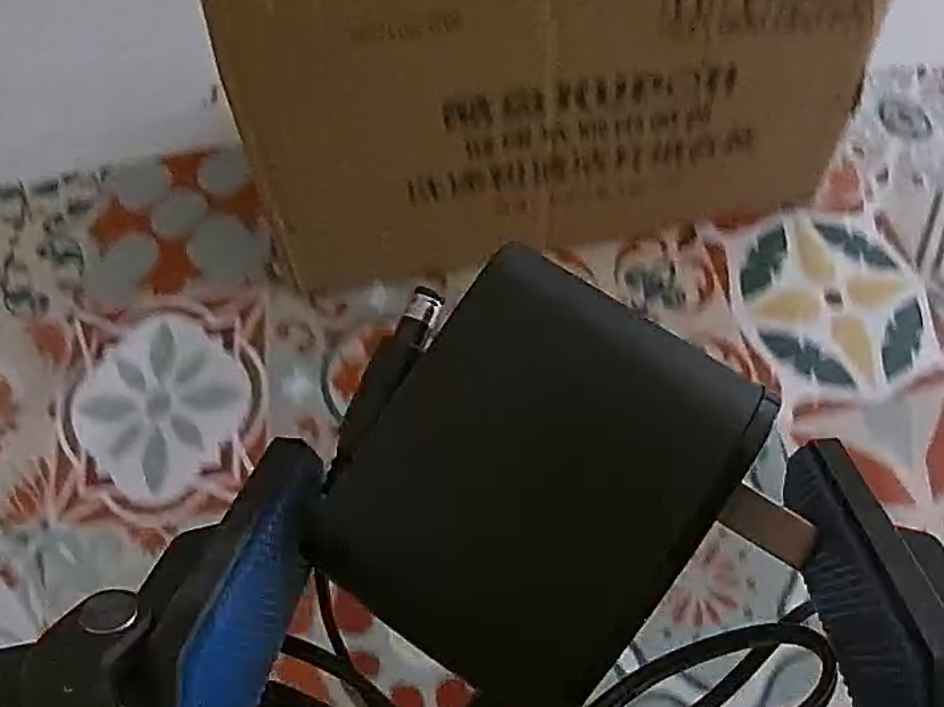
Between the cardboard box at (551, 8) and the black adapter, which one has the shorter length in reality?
The black adapter

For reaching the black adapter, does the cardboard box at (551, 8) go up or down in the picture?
Down

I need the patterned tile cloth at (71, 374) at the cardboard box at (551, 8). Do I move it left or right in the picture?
Right

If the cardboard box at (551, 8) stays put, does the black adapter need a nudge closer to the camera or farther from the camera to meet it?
Farther

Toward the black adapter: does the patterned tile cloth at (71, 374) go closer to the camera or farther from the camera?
Closer

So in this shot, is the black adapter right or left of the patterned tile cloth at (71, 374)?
Right

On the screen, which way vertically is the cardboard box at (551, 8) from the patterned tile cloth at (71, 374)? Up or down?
Up

